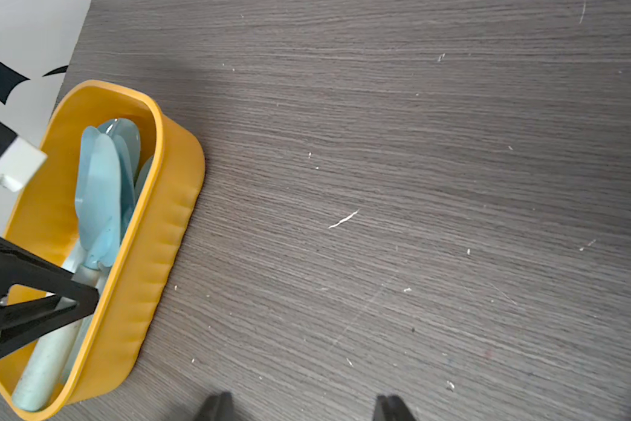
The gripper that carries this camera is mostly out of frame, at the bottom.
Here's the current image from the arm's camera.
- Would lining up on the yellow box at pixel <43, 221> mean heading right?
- no
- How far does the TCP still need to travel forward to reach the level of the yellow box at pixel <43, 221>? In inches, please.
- about 10.4 inches
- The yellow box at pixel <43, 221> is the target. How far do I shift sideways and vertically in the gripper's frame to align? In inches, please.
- 10.0 inches left / 4.5 inches down
